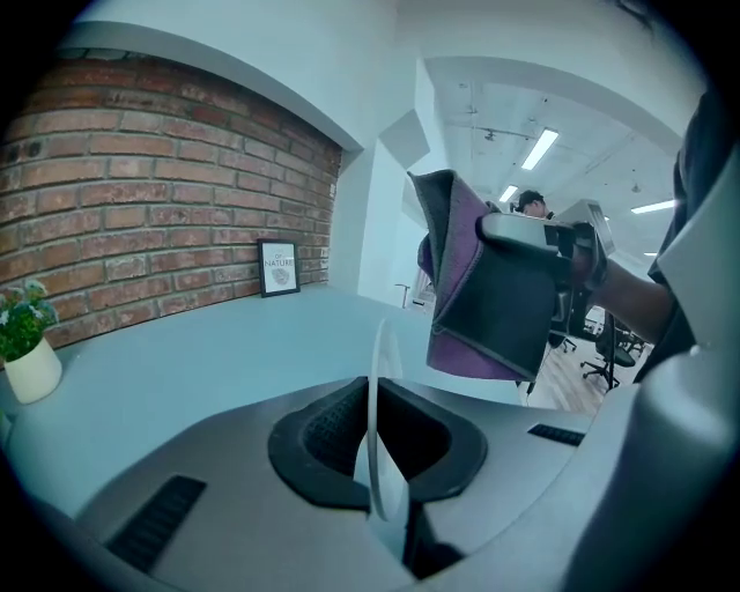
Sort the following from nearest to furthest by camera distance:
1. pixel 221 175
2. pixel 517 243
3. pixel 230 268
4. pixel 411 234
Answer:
pixel 517 243 → pixel 221 175 → pixel 230 268 → pixel 411 234

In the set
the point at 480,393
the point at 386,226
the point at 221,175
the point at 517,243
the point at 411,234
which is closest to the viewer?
the point at 517,243

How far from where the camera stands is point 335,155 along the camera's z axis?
0.717m

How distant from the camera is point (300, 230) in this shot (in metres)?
0.686

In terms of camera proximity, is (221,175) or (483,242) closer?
(483,242)

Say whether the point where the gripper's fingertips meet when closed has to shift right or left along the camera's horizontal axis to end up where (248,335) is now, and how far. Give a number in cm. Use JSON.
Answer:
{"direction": "left", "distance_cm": 28.6}

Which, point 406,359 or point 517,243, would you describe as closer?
point 517,243

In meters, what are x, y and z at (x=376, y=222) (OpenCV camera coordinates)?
(0.035, -0.345, 0.839)

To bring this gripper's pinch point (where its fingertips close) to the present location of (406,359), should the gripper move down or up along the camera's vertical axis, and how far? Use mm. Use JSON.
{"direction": "down", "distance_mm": 95}

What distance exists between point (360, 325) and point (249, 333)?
11.33 inches

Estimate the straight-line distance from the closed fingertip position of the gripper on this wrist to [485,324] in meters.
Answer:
0.107

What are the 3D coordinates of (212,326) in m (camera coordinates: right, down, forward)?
(-0.386, 0.086, 0.342)

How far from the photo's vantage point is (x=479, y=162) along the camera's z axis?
2.751 m

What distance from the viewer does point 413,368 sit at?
0.340 metres

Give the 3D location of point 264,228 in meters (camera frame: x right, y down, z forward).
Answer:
(-0.369, -0.223, 0.543)

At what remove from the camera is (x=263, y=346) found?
0.330 metres

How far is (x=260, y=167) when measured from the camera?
45.3cm

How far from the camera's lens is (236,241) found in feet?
1.535

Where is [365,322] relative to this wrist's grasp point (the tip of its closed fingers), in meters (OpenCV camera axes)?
(-0.018, 0.038, 0.408)

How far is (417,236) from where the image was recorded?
2.448 meters

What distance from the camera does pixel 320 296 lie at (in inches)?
26.41

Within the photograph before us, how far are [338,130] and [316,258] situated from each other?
0.569 meters

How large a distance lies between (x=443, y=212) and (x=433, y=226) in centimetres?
1.7

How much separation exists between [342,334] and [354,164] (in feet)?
2.544

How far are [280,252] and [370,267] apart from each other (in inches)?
17.59

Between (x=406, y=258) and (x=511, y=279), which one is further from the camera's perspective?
(x=406, y=258)

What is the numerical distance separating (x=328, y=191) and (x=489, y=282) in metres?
0.837
